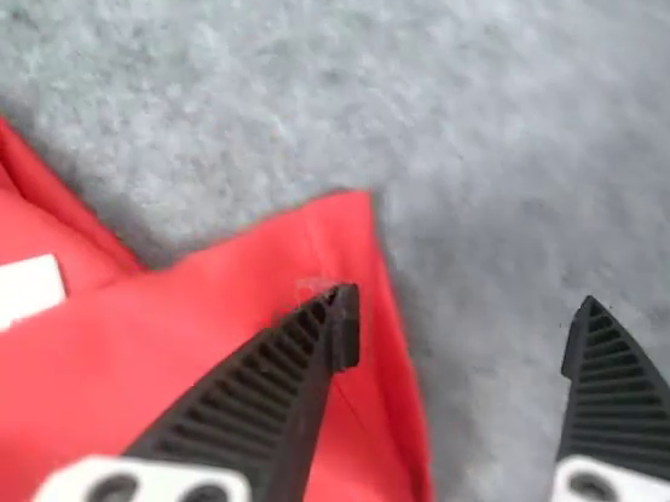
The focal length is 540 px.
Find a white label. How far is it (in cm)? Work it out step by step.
Location: (30, 283)
Edge pixels: (20, 262), (33, 313)
Size in pixels = √((33 − 20)² + (313 − 262)²) = 53 px
Actual size ≈ 1.3 cm
Depth = focal length × actual size ÷ size in pixels = 540 × 1.3 ÷ 53 = 13.2 cm
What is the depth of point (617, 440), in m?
0.083
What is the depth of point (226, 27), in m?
0.135
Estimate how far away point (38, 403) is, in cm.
13.3
